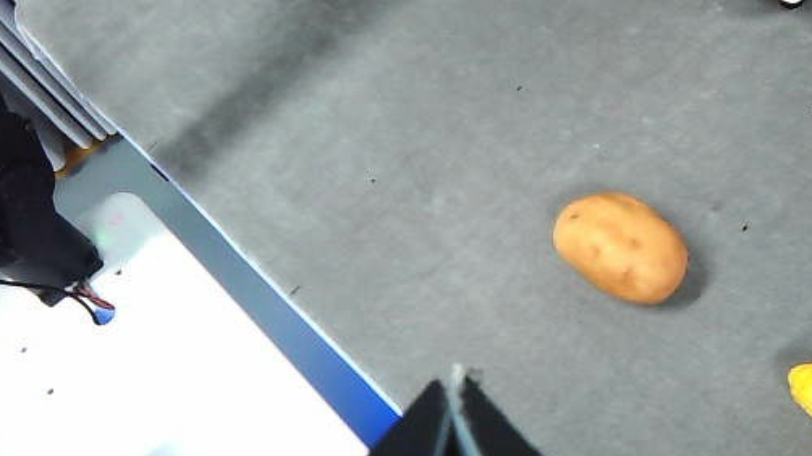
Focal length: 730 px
- How long is the potato from one end to the other? (in inches)
= 3.5
- open gripper how much for the potato? (in inches)
= 2.4
- Range to the potato? (in inches)
= 18.3
